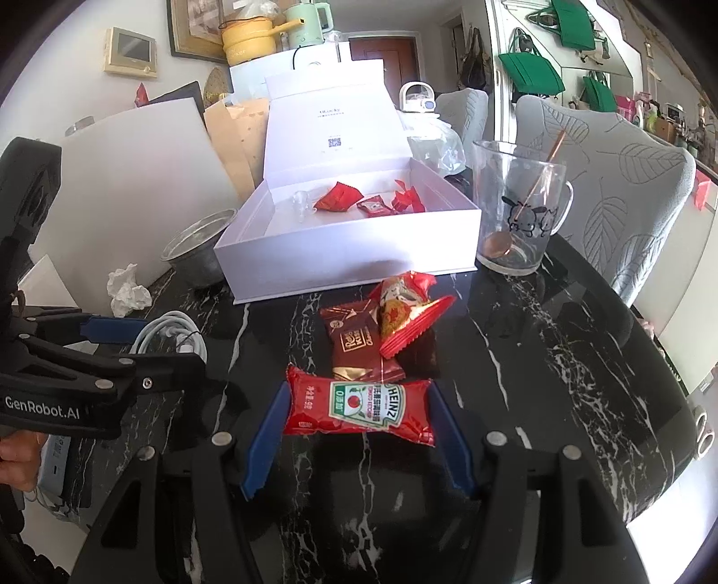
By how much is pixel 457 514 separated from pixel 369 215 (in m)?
0.31

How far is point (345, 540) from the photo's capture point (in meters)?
0.10

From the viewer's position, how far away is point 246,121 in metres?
0.37

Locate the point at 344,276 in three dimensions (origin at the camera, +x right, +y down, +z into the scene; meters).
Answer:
(-0.010, -0.028, 0.228)

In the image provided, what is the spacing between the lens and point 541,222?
6.87 inches

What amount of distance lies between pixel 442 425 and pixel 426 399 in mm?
22

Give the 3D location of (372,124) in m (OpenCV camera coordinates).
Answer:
(0.025, -0.300, 0.371)

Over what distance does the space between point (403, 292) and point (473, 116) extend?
2.079 ft

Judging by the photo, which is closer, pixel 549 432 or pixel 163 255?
pixel 549 432

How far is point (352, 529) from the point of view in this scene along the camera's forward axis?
101 millimetres

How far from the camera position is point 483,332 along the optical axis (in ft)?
0.59

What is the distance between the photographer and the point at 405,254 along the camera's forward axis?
0.722ft

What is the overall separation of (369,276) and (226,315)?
132 millimetres

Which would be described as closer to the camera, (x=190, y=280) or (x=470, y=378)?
(x=470, y=378)

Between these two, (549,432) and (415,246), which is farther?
(415,246)

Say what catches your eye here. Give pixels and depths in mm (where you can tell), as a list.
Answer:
- grey chair [623, 189]
- glass mug [515, 210]
- brown snack packet [354, 343]: 173 mm
- open white box [354, 265]: 223 mm
- red-yellow snack packet [404, 314]: 157 mm
- red Heinz ketchup packet [361, 406]: 116 mm

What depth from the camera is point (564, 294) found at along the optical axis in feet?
0.65

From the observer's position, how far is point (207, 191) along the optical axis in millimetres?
359
